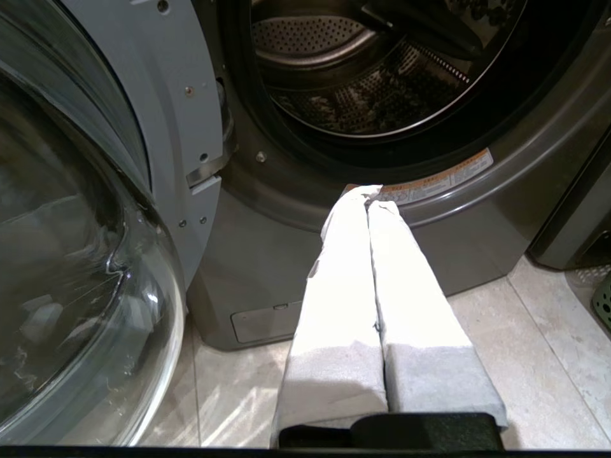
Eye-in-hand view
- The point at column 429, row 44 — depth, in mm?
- 824 millimetres.
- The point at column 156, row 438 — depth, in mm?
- 695 millimetres.
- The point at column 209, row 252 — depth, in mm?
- 553 millimetres.
